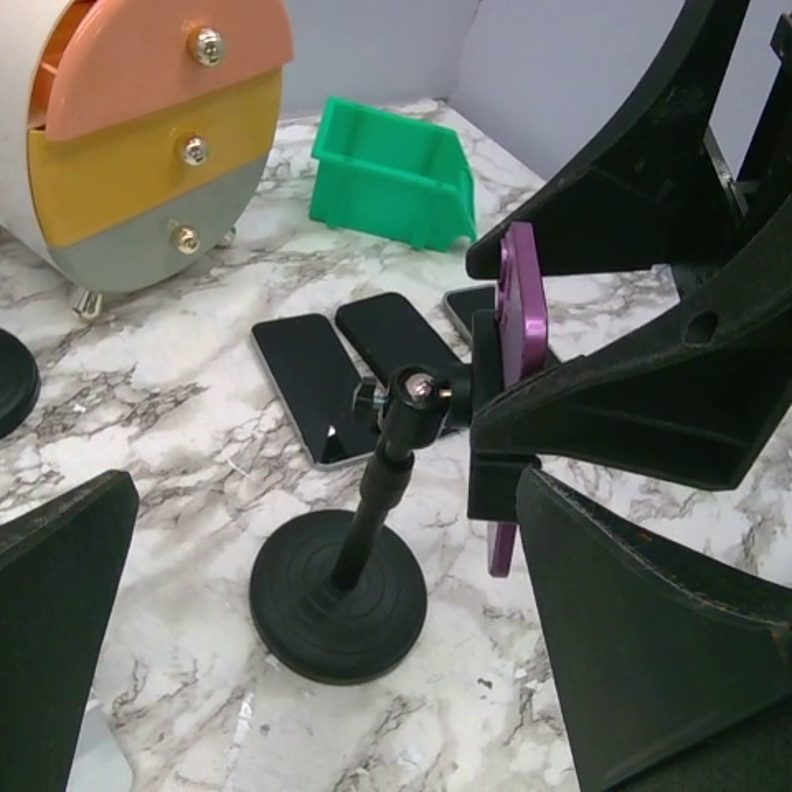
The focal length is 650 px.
Which side of the frame, left or right, would you cut away to lose the purple phone located at (520, 292) while keeping the dark phone located at (391, 337)?
right

Starting your eye at the dark phone located at (391, 337) in the image and moving it to the purple phone located at (520, 292), does your gaze move left or right?
right

Assuming identical actual sizes, which would cover more pixels: the dark phone located at (391, 337) or the purple phone located at (520, 292)?
the purple phone

